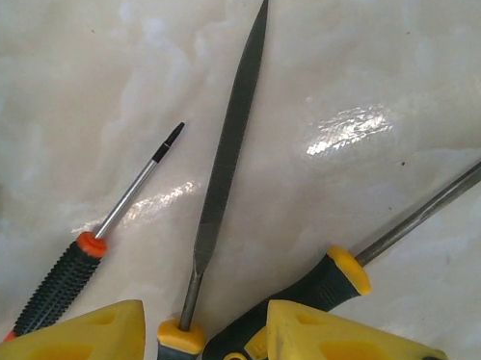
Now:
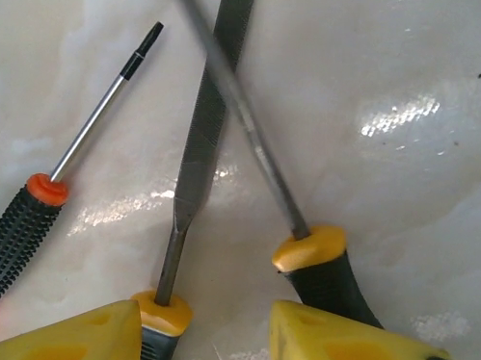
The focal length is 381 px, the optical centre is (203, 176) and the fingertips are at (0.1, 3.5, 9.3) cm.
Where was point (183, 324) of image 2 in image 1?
[201, 345]
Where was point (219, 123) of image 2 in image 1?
[226, 195]
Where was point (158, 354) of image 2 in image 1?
out of view
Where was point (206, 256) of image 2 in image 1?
[218, 292]
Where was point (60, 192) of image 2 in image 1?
[102, 247]
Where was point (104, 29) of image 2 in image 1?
[137, 122]
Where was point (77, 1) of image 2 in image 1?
[115, 99]
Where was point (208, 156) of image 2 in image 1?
[219, 219]
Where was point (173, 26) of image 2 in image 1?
[192, 121]
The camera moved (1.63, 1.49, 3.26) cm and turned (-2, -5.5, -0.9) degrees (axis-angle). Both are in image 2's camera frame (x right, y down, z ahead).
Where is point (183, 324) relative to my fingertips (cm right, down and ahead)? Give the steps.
Same point in image 1: (201, 345)
Lens distortion: small
Without the rotation = (201, 345) rotated by (2, 5.5, 0.9) degrees = (235, 330)
Parallax in x = 235 - 183 = 52 px
Pixels from centre = 235 - 203 = 32 px
Depth = (focal length * move right - pixels from centre * move ahead) / parallax = (381 * 1.63 - 32 * 3.26) / 52 = (621.03 - 104.32) / 52 = 516.71 / 52 = 9.9 cm
Right of the camera = (x - centre x) * depth / focal length = (183 - 203) * 9.9 / 381 = -0.5 cm
Down from the camera = (y - centre y) * depth / focal length = (324 - 176) * 9.9 / 381 = 3.8 cm
From the fingertips = (right, down, depth) - fingertips = (-0.5, 3.8, 9.9) - (0.1, 3.5, 9.3) = (-0.6, 0.3, 0.6) cm
Between the fingers? yes
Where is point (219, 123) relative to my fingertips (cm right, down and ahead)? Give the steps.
Same point in image 1: (226, 195)
Lens distortion: small
Without the rotation = (226, 195) rotated by (2, 5.5, 0.9) degrees = (263, 182)
Parallax in y = 182 - 123 = 59 px
Pixels from centre = 182 - 176 = 6 px
Depth = (focal length * move down - pixels from centre * move ahead) / parallax = (381 * 1.49 - 6 * 3.26) / 59 = (567.69 - 19.56) / 59 = 548.13 / 59 = 9.3 cm
Right of the camera = (x - centre x) * depth / focal length = (219 - 203) * 9.3 / 381 = 0.4 cm
Down from the camera = (y - centre y) * depth / focal length = (123 - 176) * 9.3 / 381 = -1.3 cm
From the fingertips = (right, down, depth) - fingertips = (0.4, -1.3, 9.3) - (0.1, 3.5, 9.3) = (0.3, -4.8, 0.0) cm
Between the fingers? no
